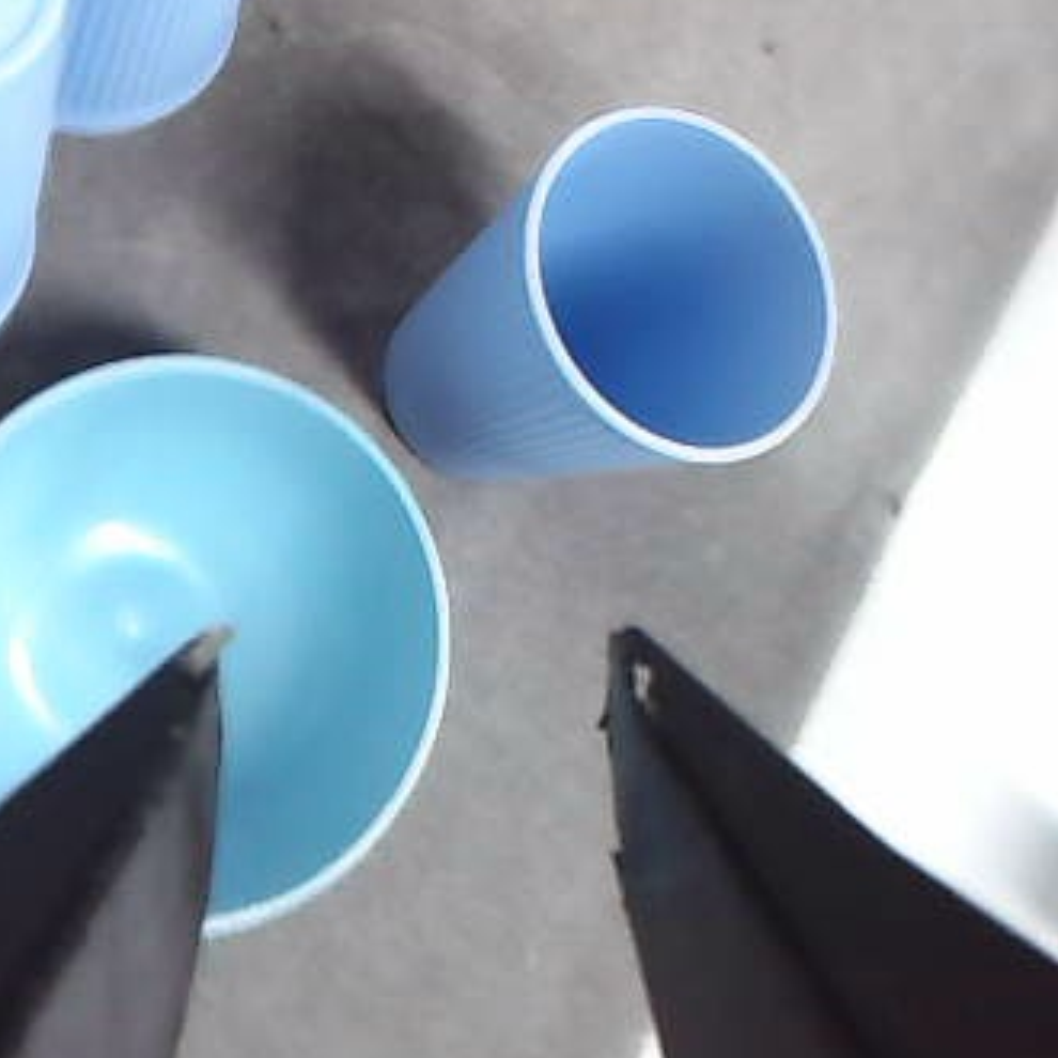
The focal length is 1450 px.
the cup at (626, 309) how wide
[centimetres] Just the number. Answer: 10.8
